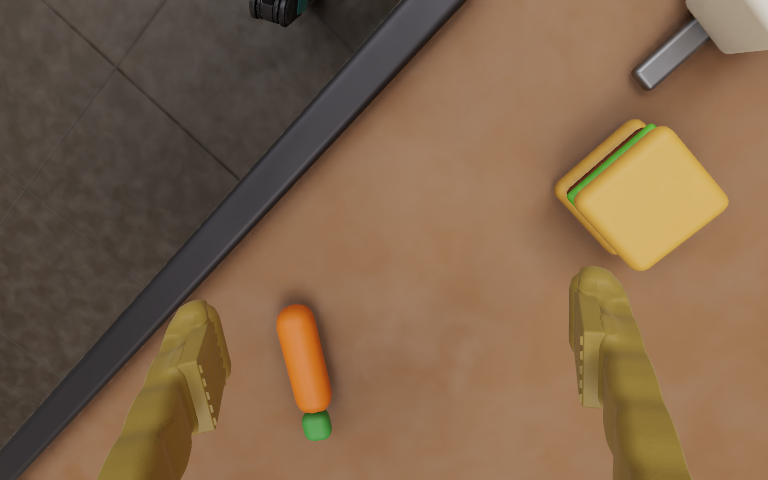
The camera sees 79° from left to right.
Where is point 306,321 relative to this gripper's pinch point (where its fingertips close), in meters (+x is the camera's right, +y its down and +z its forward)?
(-0.050, 0.019, 0.110)

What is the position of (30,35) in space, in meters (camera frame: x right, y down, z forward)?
(-0.785, -0.454, 1.041)

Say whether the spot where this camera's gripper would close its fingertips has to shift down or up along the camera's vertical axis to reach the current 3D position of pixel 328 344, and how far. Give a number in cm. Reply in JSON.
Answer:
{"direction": "down", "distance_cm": 3.9}

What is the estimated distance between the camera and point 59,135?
1.108m

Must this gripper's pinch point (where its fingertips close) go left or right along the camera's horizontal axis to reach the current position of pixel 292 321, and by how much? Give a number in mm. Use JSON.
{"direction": "left", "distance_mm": 58}

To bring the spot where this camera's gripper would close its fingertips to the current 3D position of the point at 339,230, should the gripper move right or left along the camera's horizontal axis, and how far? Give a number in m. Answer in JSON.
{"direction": "left", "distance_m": 0.030}

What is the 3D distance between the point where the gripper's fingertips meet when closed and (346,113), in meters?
0.125

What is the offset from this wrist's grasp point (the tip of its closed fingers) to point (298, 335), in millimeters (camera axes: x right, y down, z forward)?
(-55, 27, 108)

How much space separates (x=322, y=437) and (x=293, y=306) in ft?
0.289

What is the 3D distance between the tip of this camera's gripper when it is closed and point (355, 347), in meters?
0.143

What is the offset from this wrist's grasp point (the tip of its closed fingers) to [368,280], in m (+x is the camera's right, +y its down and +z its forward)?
(-0.013, -0.005, 0.120)

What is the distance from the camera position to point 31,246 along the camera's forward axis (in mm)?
1202

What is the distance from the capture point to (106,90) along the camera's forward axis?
3.512 ft

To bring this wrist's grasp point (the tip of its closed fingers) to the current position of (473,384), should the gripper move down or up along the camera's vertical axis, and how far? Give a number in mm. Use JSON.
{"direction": "down", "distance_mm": 66}

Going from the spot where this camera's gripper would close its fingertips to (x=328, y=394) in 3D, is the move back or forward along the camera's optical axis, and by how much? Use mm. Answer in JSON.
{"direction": "forward", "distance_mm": 128}

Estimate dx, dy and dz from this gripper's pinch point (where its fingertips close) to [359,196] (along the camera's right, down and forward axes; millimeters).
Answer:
(-18, -56, 103)

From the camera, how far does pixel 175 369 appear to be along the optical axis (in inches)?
5.40

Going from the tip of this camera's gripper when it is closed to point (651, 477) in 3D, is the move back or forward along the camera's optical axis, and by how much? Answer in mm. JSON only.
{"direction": "back", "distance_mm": 90}

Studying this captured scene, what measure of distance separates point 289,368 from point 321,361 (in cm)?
2.0
